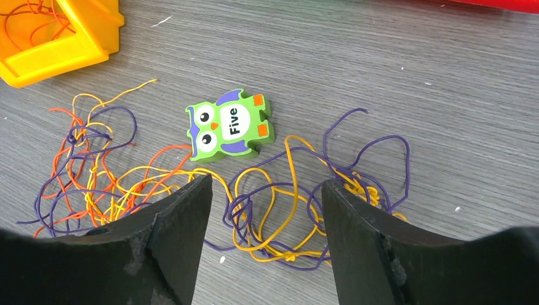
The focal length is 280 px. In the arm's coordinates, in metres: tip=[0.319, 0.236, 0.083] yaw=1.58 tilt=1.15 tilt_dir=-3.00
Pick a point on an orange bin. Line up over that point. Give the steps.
Orange bin: at (54, 28)
Where the gripper would land: (286, 193)
Gap right in the image: about -0.273 m
Gap up in the image: about 0.197 m
Image right, in the arm's axes = (cos(yaw), sin(yaw)) = (cos(1.58), sin(1.58)) = (-0.009, 1.000)
Image up, in the arm's axes = (-sin(yaw), cos(yaw)) = (-1.000, -0.009)
Move = gap right * image right + gap up * image up = -0.273 * (-0.009, 1.000) + 0.197 * (-1.000, -0.009) = (-0.195, -0.275) m
Target = tip + move = (0.319, 0.236) + (-0.195, -0.275) = (0.124, -0.039) m
Length of the move = sqrt((-0.195)^2 + (-0.275)^2) = 0.337 m
Already lined up (within 0.02 m)? 0.337 >= 0.02, so no
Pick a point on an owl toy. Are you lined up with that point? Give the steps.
Owl toy: at (231, 128)
Where the gripper would land: (286, 193)
Gap right in the image: about -0.044 m
Gap up in the image: about 0.051 m
Image right, in the arm's axes = (cos(yaw), sin(yaw)) = (cos(1.58), sin(1.58)) = (-0.009, 1.000)
Image up, in the arm's axes = (-sin(yaw), cos(yaw)) = (-1.000, -0.009)
Move = gap right * image right + gap up * image up = -0.044 * (-0.009, 1.000) + 0.051 * (-1.000, -0.009) = (-0.051, -0.044) m
Target = tip + move = (0.319, 0.236) + (-0.051, -0.044) = (0.268, 0.192) m
Length of the move = sqrt((-0.051)^2 + (-0.044)^2) = 0.067 m
Lined up (within 0.02 m)? 0.067 >= 0.02, so no
